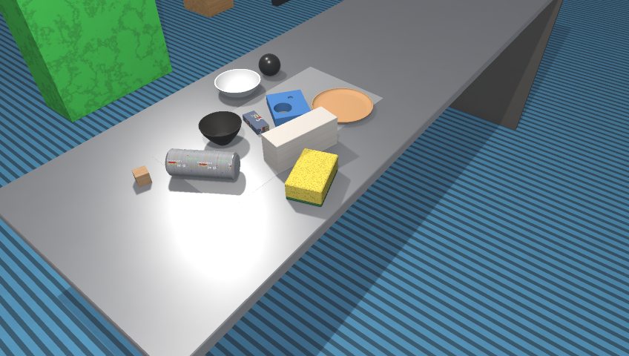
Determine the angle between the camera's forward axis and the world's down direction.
About 47°
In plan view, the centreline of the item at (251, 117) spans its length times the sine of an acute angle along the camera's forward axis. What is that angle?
About 56°
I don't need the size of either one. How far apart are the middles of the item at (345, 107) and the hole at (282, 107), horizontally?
About 0.140 meters
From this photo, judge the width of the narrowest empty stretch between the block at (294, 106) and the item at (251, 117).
About 0.017 meters
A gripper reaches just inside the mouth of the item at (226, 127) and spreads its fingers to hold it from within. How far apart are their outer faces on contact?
About 0.087 meters
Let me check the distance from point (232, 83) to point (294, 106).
About 0.208 meters
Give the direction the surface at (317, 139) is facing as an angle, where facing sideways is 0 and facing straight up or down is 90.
About 0°
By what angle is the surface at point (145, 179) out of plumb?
About 1°
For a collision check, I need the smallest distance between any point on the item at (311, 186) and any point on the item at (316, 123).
About 0.007 meters
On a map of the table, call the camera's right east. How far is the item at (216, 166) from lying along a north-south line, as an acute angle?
About 83°
